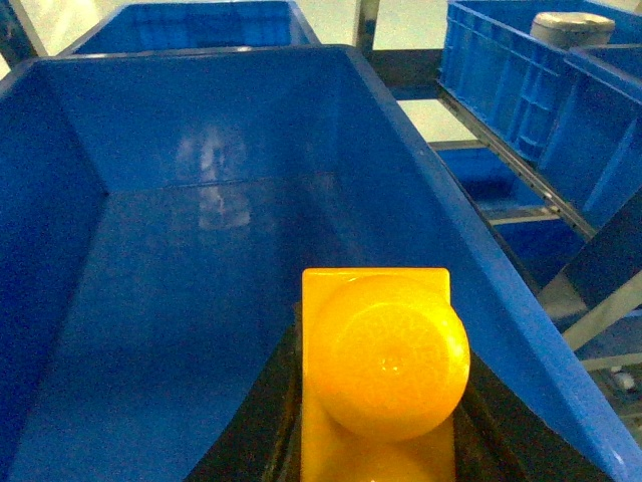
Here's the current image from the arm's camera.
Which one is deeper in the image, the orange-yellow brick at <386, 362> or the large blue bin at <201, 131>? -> The large blue bin, it's more distant.
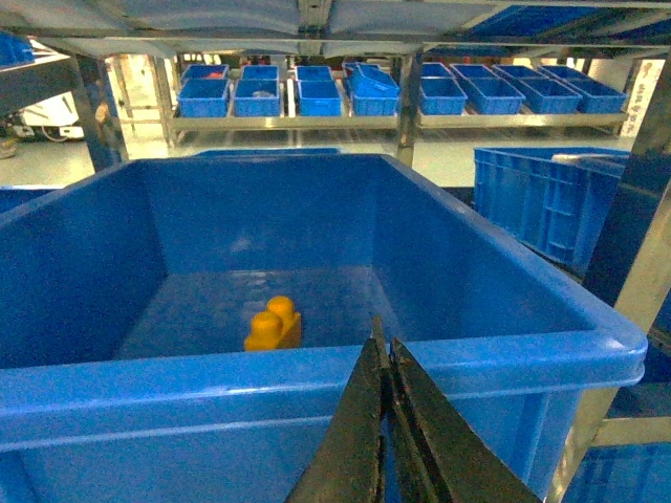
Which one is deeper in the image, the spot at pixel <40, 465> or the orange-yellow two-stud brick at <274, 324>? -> The orange-yellow two-stud brick at <274, 324>, it's more distant.
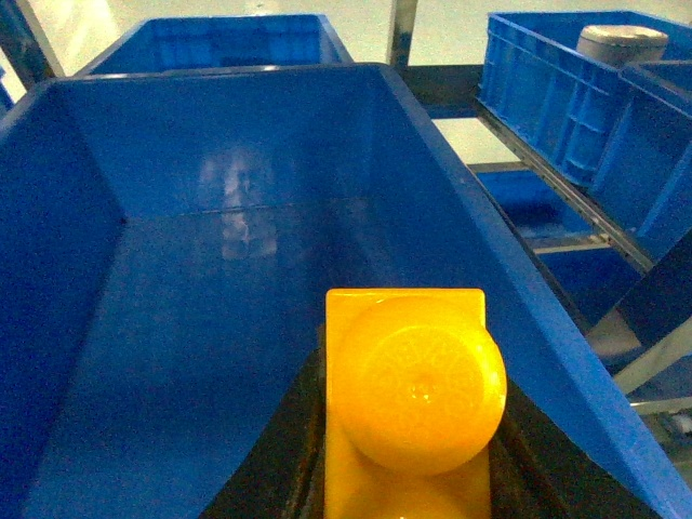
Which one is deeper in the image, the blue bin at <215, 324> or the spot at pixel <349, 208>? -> The spot at pixel <349, 208>, it's more distant.
